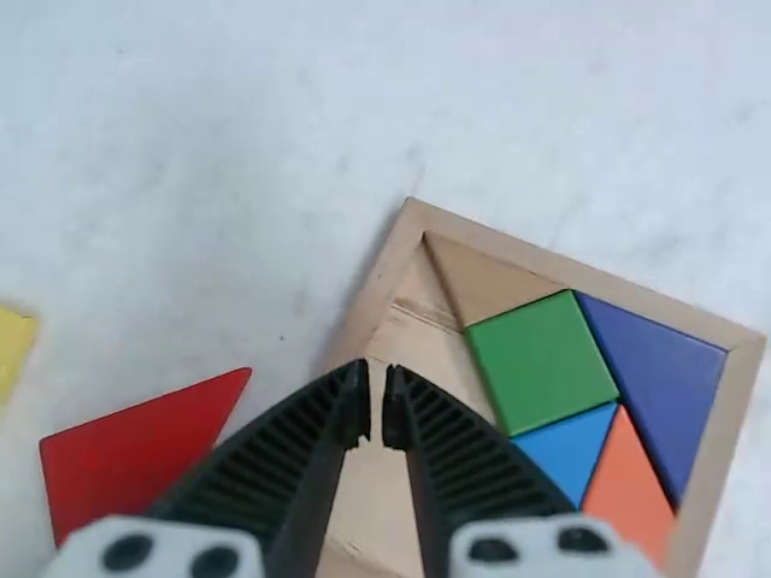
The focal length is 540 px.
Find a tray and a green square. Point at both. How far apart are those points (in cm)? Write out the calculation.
Tray: pixel (401, 323), depth ≈ 17.1 cm
Green square: pixel (539, 358), depth ≈ 15.9 cm
Difference across the image ≈ 4.1 cm
Depth difference = 17.1 - 15.9 = 1.2 cm
Total distance = √(difference across the image² + depth difference²) = √(4.1² + 1.2²) = 4.3 cm
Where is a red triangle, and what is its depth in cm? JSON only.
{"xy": [134, 465], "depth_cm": 16.2}
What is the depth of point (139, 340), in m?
0.178
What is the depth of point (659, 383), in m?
0.156
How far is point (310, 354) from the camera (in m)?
0.173
